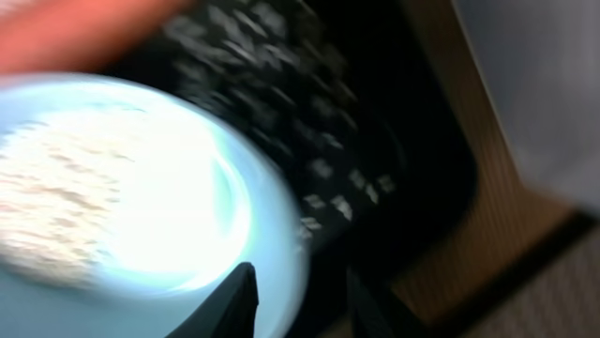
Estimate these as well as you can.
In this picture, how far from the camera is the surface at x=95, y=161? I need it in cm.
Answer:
11.4
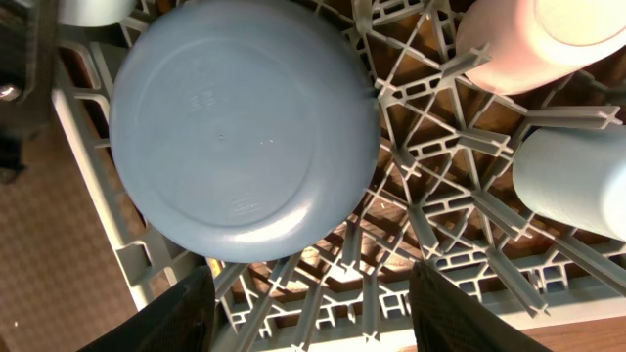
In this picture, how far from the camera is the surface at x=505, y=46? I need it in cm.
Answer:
16.9
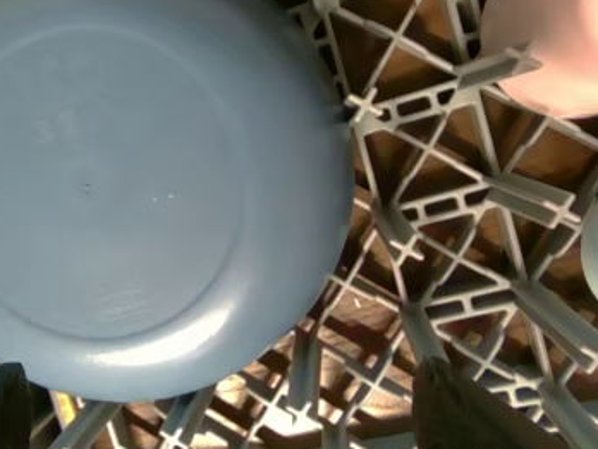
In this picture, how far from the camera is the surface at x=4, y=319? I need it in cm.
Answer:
20.7
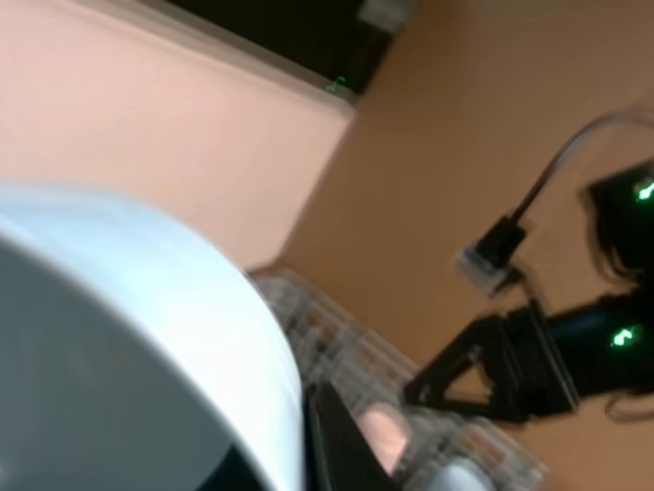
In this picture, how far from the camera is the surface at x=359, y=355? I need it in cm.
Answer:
69.5
